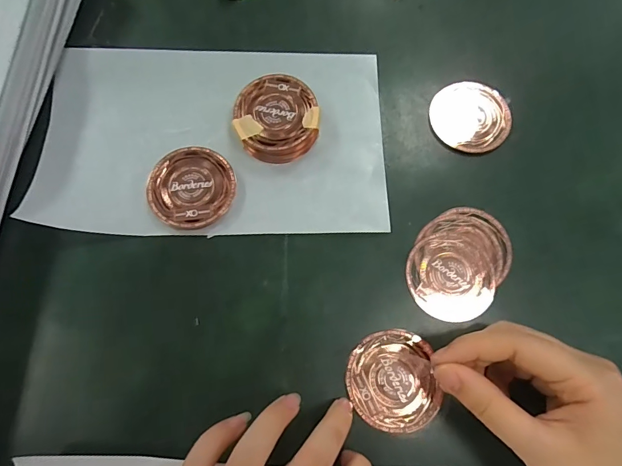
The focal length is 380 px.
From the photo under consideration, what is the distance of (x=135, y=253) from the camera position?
26.2 centimetres

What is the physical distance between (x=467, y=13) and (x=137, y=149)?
0.984 ft

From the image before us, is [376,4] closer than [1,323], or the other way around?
[1,323]

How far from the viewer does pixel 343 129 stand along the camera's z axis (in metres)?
0.294

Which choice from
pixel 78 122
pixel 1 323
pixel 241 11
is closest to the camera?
pixel 1 323

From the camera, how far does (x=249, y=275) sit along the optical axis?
0.261 metres

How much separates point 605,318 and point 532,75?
0.204 meters

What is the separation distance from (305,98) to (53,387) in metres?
0.253

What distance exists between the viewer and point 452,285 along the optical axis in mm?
263

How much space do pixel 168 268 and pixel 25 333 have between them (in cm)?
9.7

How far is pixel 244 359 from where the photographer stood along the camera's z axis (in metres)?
0.244

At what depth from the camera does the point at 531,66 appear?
33.2 centimetres

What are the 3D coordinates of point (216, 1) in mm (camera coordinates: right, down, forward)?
(-79, -194, 322)

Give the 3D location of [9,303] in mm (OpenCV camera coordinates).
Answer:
(-193, 46, 244)

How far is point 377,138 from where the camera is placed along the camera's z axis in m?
0.294

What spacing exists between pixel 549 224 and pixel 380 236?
0.421 feet

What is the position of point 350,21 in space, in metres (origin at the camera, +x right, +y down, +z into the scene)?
(0.034, -0.180, 0.325)

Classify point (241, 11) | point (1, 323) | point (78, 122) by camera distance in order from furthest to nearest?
point (241, 11) → point (78, 122) → point (1, 323)

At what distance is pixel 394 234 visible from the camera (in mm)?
271

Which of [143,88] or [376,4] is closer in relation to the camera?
[143,88]

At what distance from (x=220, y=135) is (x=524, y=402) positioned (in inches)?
10.69

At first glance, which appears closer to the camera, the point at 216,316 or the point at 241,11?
the point at 216,316

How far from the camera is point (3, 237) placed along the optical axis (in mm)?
245
